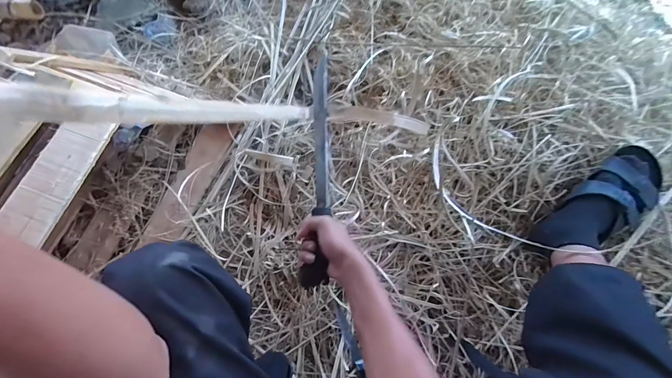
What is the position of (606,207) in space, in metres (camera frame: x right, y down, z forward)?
(0.459, 0.032, 0.589)

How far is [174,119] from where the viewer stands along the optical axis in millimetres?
257

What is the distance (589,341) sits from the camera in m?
0.376

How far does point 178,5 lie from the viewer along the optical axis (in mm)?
1028

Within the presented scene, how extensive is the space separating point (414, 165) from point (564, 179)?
0.952 feet

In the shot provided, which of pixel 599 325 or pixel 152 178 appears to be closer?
pixel 599 325

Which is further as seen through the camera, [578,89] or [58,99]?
[578,89]

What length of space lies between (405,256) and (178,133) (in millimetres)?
582

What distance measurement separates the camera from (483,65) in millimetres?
761

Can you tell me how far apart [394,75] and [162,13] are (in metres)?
0.713

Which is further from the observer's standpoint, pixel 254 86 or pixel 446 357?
pixel 254 86

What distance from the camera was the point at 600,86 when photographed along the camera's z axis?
27.88 inches

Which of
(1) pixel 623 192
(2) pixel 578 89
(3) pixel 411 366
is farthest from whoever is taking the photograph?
(2) pixel 578 89

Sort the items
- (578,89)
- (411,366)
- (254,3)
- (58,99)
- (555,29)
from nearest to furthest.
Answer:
(58,99)
(411,366)
(578,89)
(555,29)
(254,3)

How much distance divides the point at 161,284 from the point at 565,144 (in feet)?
2.419

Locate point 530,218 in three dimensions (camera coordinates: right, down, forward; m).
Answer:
(0.380, 0.058, 0.670)

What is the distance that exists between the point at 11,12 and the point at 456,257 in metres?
0.964

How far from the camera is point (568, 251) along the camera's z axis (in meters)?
0.545

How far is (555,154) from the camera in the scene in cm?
66.1

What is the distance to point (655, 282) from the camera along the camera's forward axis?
589 millimetres

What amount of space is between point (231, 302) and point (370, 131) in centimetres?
46.6

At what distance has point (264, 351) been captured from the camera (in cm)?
64.7

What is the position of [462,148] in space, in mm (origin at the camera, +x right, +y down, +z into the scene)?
(266, -87, 710)
